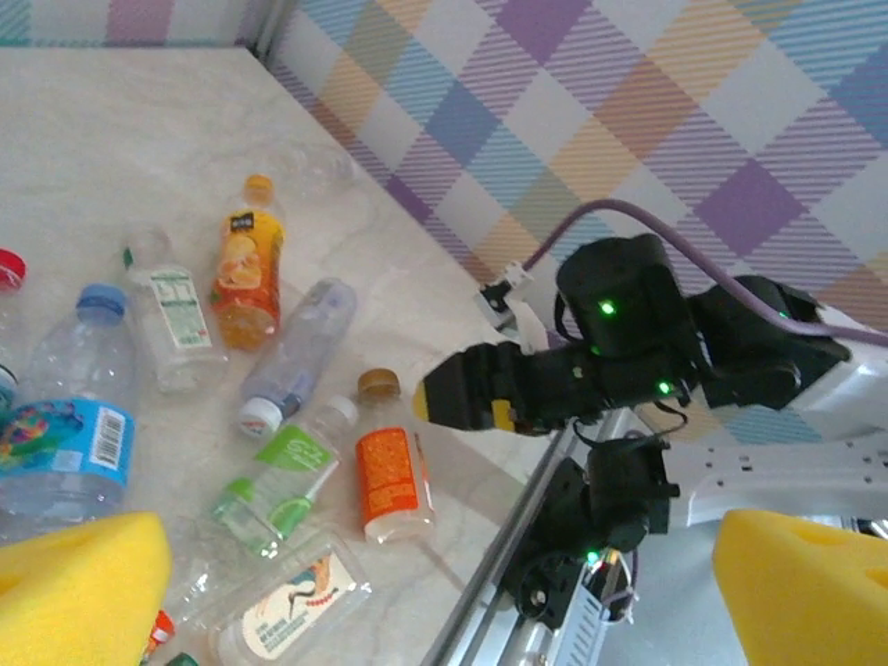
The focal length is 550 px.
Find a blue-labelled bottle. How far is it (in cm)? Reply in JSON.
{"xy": [65, 443], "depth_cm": 31.2}
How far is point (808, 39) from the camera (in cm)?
56.2
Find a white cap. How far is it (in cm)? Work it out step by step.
Pixel: (260, 416)
Edge pixels: (242, 407), (275, 429)
Apparent size = √((275 - 242)² + (429 - 407)²) = 40 px
Real size ≈ 3.1 cm
Distance = focal length × real size / apparent size = 550 × 3.1 / 40 = 42.6 cm
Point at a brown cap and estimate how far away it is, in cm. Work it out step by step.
Pixel: (380, 382)
Edge pixels: (358, 382), (398, 382)
Apparent size = 398 - 358 = 40 px
Real size ≈ 3.8 cm
Distance = focal length × real size / apparent size = 550 × 3.8 / 40 = 52.2 cm
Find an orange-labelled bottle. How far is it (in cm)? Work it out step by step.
Pixel: (244, 297)
Edge pixels: (218, 261), (278, 264)
Apparent size = √((278 - 218)² + (264 - 261)²) = 60 px
Real size ≈ 5.2 cm
Distance = focal length × real size / apparent size = 550 × 5.2 / 60 = 47.7 cm
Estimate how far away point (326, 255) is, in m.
0.639
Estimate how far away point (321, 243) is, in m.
0.646
